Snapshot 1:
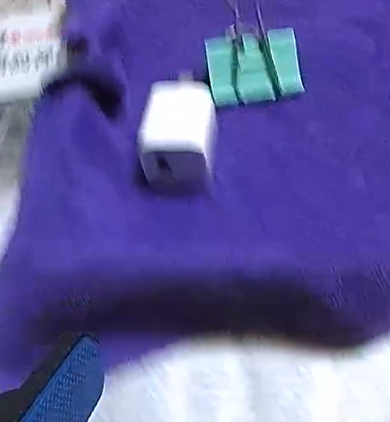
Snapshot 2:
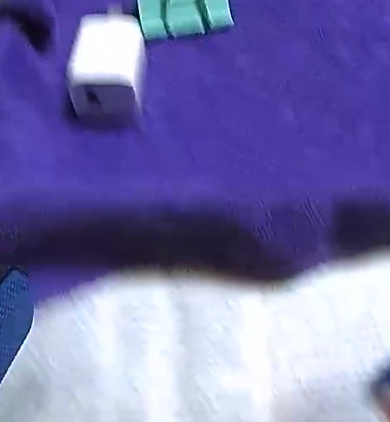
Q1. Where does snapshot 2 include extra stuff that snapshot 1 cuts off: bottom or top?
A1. Bottom

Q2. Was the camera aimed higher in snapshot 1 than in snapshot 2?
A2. Yes

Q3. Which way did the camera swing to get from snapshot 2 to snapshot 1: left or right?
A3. Left

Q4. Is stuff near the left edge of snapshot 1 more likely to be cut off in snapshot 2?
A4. Yes

